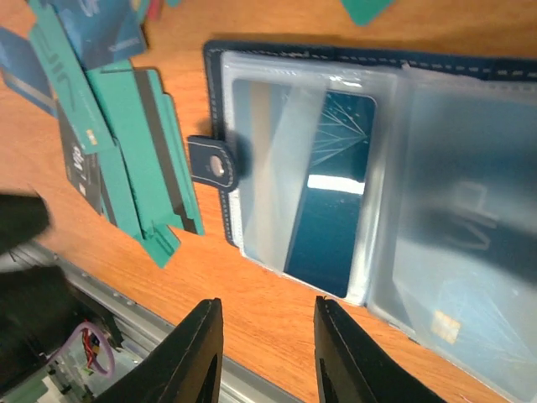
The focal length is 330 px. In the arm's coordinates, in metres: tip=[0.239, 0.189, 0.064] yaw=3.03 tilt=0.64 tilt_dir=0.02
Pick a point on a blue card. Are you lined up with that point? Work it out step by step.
Blue card: at (103, 29)
Where the gripper would land, going straight down: (337, 241)
Offset right in the picture ≈ -0.141 m
Offset up in the picture ≈ 0.068 m
Picture right, in the arm's axes = (cos(yaw), sin(yaw)) = (cos(3.03), sin(3.03)) = (-0.994, 0.111)
Picture up, in the arm's axes = (-sin(yaw), cos(yaw)) = (-0.111, -0.994)
Move = offset right * picture right + offset up * picture up = -0.141 * (-0.994, 0.111) + 0.068 * (-0.111, -0.994) = (0.133, -0.083) m
Target = tip + move = (0.239, 0.189) + (0.133, -0.083) = (0.372, 0.106) m
Distance to move = sqrt(0.133^2 + (-0.083)^2) = 0.157 m
Lined up (within 0.02 m)? 0.157 >= 0.02, so no
